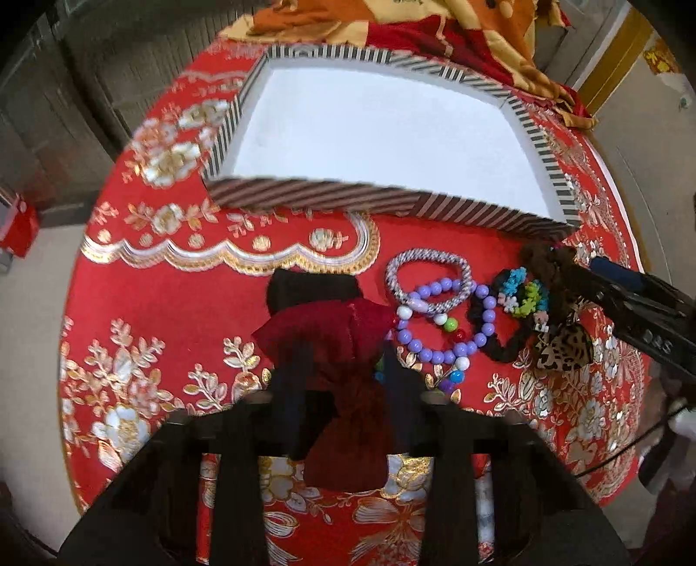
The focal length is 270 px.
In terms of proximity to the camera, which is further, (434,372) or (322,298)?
(434,372)

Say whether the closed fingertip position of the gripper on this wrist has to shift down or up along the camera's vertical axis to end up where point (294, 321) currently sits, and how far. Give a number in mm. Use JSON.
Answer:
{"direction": "up", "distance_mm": 18}

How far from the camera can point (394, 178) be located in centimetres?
20.7

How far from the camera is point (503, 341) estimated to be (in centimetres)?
17.6

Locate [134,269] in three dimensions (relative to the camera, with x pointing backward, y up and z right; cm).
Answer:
(-16.3, 1.2, -16.5)

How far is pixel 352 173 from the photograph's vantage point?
0.20 meters

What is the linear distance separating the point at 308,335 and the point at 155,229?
0.540 feet

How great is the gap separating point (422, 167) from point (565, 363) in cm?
19.7

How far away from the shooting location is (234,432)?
0.06 m

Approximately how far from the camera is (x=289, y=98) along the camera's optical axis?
0.23 meters

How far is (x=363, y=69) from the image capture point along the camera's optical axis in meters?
0.25

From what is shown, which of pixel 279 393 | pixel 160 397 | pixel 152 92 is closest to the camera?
pixel 279 393

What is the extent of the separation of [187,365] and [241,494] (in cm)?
13.4

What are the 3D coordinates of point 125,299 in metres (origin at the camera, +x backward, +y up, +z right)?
(-0.156, -0.012, -0.169)

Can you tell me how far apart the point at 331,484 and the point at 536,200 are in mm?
310

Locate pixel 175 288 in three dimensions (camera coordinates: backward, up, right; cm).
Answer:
(-16.4, -0.2, -12.0)

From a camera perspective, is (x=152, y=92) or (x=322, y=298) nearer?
(x=322, y=298)

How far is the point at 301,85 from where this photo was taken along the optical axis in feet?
0.78

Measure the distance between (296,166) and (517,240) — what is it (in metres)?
0.20

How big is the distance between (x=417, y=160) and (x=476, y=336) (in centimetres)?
15.8

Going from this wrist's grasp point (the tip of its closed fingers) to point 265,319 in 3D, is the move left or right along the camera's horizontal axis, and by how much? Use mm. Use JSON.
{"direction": "left", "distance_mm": 50}

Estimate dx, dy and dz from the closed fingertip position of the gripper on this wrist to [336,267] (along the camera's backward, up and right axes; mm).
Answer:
(-49, 46, -6)

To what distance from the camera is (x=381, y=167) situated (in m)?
0.21

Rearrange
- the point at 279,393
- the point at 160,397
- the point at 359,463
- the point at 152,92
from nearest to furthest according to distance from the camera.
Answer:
the point at 279,393, the point at 359,463, the point at 160,397, the point at 152,92

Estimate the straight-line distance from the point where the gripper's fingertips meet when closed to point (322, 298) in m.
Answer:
0.03

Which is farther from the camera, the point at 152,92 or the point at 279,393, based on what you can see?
the point at 152,92

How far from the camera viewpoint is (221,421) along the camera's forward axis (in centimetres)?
7.0
